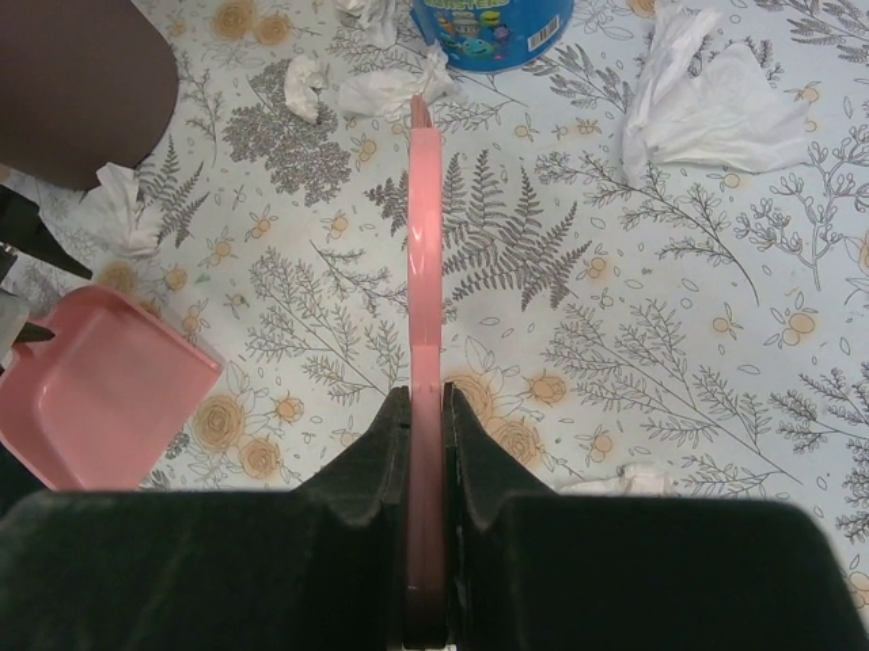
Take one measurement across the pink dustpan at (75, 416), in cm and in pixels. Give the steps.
Real size ≈ 13.5 cm
Endpoints: (34, 472), (152, 316)
Size in pixels = √((152 - 34)² + (472 - 316)²) = 196 px
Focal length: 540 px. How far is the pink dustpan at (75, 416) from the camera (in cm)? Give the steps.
Depth = focal length · real size / size in pixels = 540 · 13.5 / 196 = 37.2 cm
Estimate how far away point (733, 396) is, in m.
0.301
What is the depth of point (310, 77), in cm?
39.1
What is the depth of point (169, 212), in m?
0.414
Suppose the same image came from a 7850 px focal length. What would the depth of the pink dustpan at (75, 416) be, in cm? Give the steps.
Depth = focal length · real size / size in pixels = 7850 · 13.5 / 196 = 540.7 cm
